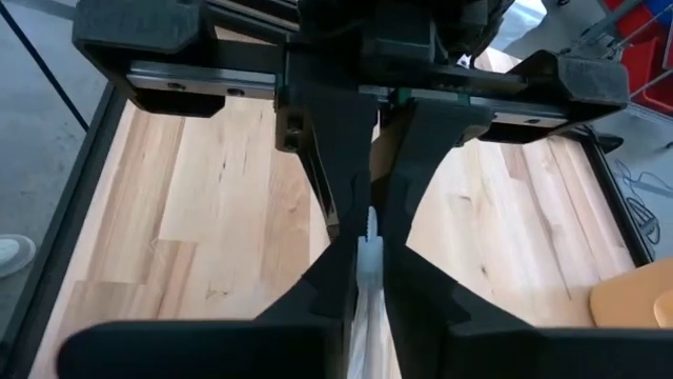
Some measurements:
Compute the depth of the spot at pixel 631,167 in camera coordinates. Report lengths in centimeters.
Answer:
Approx. 252.1 cm.
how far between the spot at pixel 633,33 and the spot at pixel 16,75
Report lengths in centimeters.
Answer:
Approx. 348.9 cm.
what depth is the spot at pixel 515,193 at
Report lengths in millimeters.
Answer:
Approx. 483 mm.
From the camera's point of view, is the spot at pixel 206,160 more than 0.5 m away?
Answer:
No.
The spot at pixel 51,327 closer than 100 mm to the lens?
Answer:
No.
